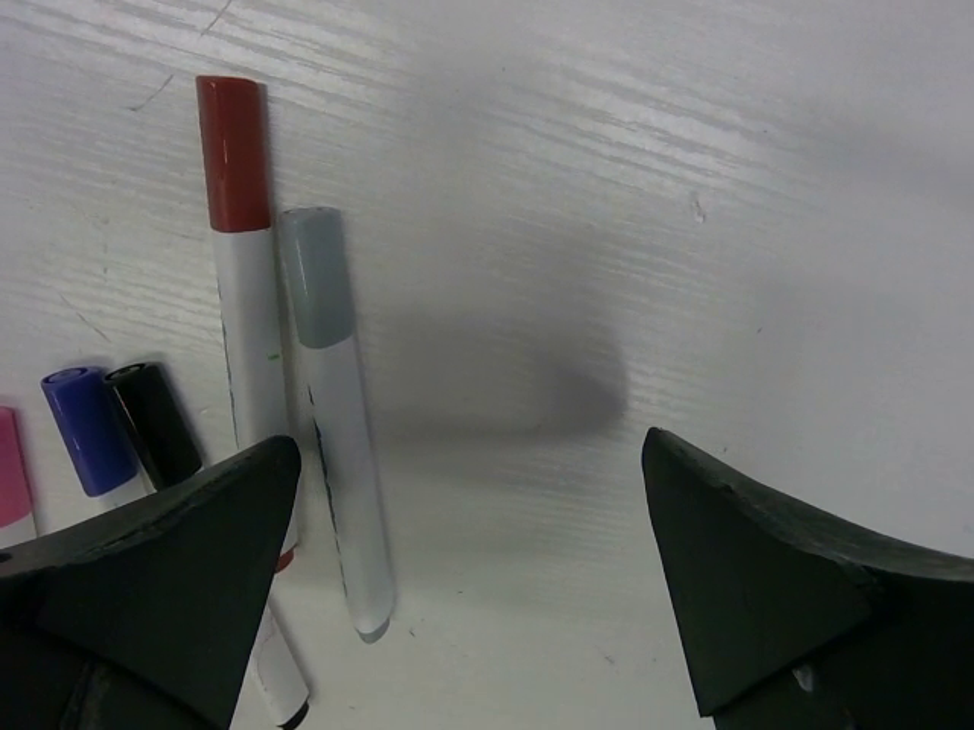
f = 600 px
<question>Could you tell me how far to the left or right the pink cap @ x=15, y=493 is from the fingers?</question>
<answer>That's 11.6 cm left.</answer>
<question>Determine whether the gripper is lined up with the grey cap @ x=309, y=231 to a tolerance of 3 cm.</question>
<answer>no</answer>
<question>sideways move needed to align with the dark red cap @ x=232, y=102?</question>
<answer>4.7 cm left to line up with the dark red cap @ x=232, y=102.</answer>
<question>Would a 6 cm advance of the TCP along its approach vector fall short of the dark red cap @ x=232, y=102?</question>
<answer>no</answer>
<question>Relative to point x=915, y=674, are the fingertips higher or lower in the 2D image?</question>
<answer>In the 2D image, the fingertips appear higher than point x=915, y=674.</answer>
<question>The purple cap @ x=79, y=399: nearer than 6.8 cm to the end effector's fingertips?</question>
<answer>no</answer>
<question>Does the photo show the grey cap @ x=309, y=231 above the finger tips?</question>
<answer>Yes.</answer>
